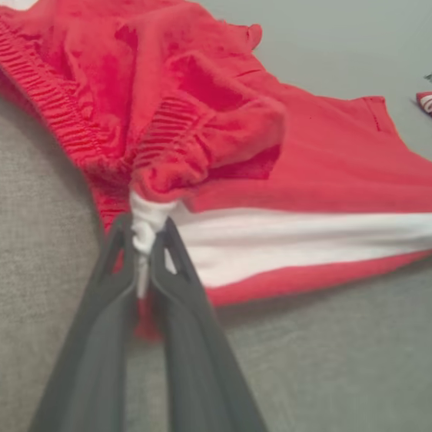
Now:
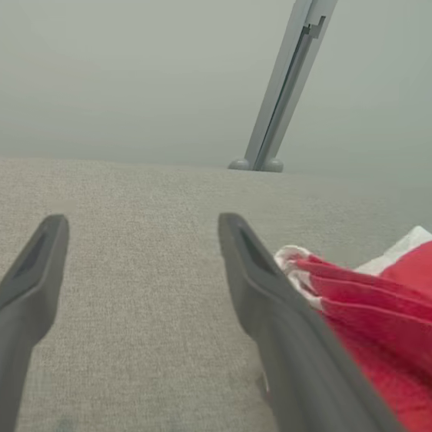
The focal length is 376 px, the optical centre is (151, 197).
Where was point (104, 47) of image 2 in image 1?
out of view
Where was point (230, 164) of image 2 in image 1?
hidden
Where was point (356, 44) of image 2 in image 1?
out of view
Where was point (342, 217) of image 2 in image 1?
hidden
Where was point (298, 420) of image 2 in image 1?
on the gripper
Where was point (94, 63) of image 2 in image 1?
out of view
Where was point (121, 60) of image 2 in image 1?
out of view
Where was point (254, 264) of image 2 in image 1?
on the gripper
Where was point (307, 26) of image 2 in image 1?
out of view
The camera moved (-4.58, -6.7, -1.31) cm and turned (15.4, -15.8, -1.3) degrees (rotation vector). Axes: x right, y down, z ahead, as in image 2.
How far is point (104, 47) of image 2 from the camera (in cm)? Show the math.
In image 1: out of view, so can't triangulate
Depth ≈ 57.8 cm
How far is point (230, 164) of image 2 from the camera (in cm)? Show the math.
In image 1: hidden, so can't triangulate
Depth ≈ 73.7 cm
